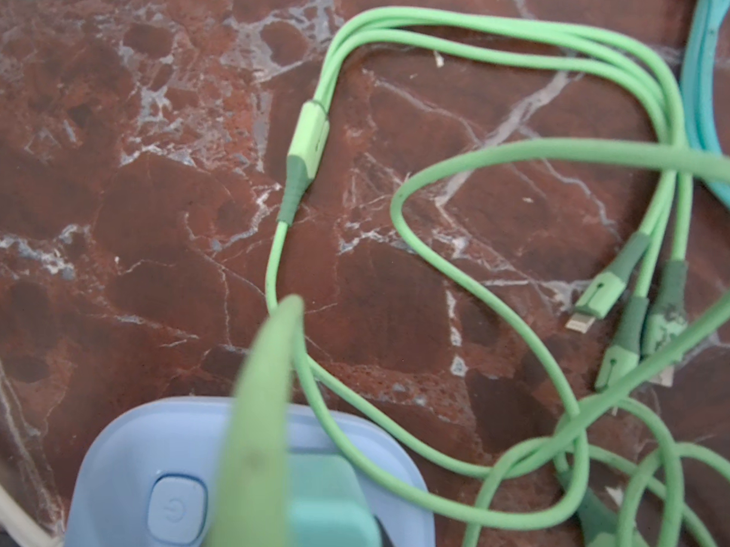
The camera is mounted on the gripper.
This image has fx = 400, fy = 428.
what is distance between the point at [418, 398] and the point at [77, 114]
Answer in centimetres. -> I'd say 16.4cm.
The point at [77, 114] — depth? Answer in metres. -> The point at [77, 114] sits about 0.145m away.
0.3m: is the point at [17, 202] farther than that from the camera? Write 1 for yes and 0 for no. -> 0
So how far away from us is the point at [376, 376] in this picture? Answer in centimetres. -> The camera is 14.1cm from the point at [376, 376].
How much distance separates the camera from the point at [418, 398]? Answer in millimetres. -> 141mm.
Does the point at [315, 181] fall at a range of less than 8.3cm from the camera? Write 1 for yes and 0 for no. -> 0
